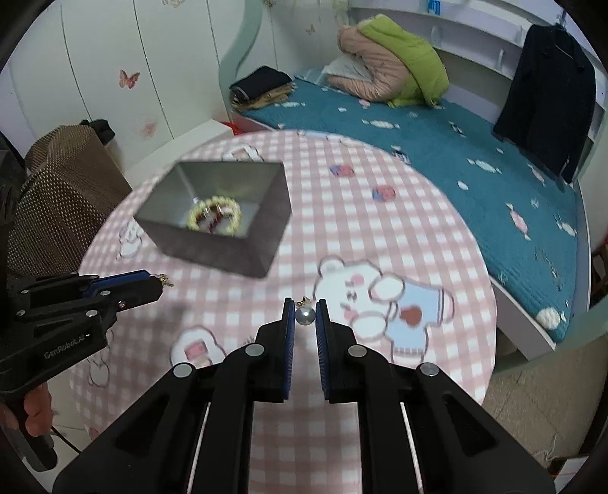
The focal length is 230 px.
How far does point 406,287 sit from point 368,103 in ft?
4.02

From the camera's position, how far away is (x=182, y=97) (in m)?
1.01

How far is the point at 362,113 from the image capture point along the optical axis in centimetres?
99.6

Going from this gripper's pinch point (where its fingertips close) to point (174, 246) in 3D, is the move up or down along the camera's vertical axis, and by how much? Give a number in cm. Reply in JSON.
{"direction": "up", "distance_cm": 3.7}

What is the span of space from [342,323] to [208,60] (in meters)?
1.47

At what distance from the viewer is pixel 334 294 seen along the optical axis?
20.6cm

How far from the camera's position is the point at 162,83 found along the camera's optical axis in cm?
86.6

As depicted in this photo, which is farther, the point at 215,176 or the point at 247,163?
the point at 215,176

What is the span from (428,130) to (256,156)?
940 millimetres

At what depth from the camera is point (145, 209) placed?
0.21 meters

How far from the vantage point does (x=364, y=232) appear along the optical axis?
9.52 inches

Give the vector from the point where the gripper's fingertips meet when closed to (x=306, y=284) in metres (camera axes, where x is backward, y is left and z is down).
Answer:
(-0.085, -0.002, -0.002)

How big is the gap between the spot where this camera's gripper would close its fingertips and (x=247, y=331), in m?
0.09

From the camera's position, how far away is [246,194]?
26.7 centimetres

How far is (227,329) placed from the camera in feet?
0.64

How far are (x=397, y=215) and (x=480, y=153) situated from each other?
0.95 m

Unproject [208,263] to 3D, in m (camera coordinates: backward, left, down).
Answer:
(-0.226, 0.097, 0.017)

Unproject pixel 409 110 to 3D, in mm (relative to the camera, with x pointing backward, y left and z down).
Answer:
(-1023, -571, -744)

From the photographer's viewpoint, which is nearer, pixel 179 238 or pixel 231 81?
pixel 179 238

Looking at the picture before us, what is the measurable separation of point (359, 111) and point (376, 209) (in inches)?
39.75

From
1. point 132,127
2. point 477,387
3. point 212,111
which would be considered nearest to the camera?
point 477,387

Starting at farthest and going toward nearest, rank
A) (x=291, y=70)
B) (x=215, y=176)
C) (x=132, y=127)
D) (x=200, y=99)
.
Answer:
(x=291, y=70) > (x=200, y=99) > (x=132, y=127) > (x=215, y=176)

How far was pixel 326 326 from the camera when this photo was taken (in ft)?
0.30

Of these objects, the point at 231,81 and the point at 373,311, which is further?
the point at 231,81

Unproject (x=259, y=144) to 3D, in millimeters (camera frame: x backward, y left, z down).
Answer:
(-361, 74, -172)

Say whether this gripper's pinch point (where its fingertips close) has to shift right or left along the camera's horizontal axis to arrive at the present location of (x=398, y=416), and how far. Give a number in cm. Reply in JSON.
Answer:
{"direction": "right", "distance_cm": 2.3}

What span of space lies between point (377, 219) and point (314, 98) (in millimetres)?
1183
